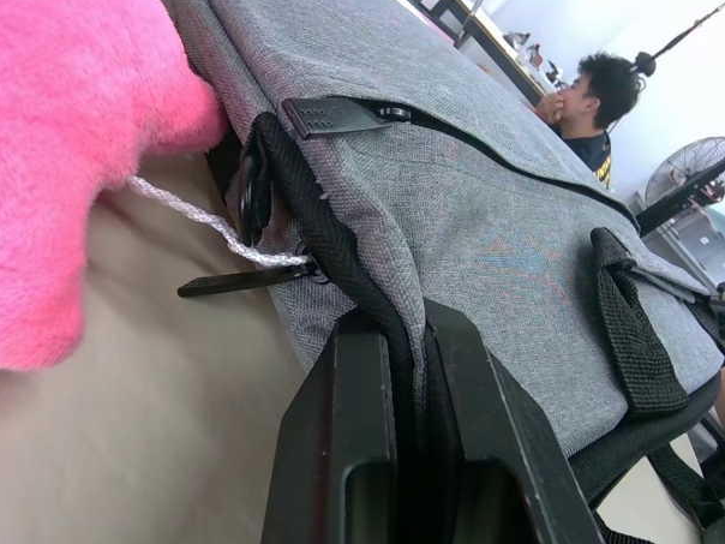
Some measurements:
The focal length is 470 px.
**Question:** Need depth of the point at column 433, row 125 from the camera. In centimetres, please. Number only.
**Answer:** 14.0

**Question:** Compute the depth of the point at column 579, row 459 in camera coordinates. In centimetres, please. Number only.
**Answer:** 12.0

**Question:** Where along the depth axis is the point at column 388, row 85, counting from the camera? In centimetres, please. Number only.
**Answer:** 13.9

